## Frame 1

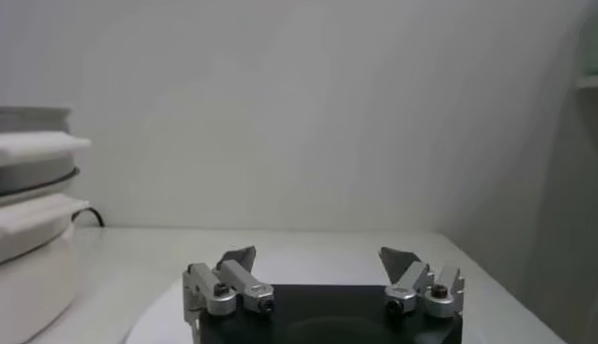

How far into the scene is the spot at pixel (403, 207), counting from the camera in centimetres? 61.8 cm
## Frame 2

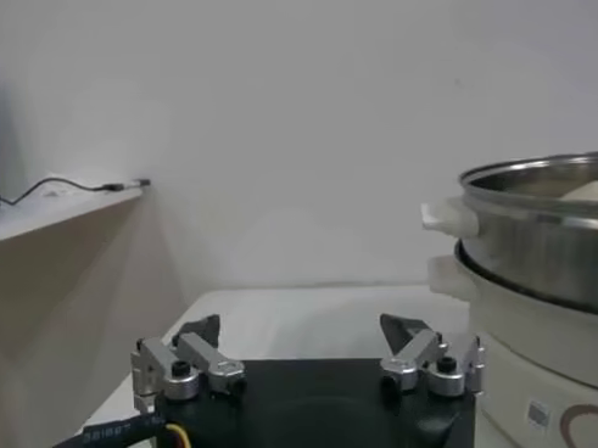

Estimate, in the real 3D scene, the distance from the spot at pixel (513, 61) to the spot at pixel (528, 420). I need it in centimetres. 50.3 cm
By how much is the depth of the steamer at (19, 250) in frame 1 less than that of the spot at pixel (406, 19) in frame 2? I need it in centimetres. 30.5 cm
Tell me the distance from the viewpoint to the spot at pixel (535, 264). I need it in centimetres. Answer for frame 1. 64.1 cm
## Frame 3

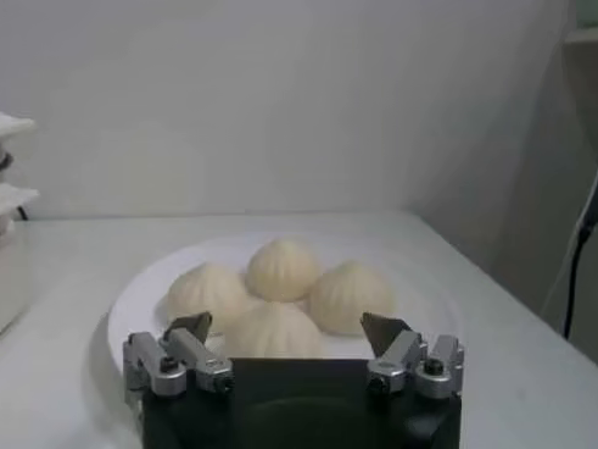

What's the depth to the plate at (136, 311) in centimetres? 37.5 cm
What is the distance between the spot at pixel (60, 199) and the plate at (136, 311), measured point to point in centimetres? 32.0 cm
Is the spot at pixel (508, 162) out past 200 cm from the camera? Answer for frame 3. No
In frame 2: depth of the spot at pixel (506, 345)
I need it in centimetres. 32.1 cm
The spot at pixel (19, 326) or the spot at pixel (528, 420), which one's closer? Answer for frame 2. The spot at pixel (528, 420)
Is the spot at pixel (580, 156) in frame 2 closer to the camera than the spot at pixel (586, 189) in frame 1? Yes
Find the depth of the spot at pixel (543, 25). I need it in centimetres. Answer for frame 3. 59.6 cm
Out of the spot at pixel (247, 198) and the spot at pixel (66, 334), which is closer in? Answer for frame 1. The spot at pixel (66, 334)
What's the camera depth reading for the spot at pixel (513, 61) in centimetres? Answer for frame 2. 59.7 cm
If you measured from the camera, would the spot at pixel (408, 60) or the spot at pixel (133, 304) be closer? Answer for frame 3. The spot at pixel (133, 304)
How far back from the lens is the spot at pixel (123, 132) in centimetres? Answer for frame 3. 56.1 cm
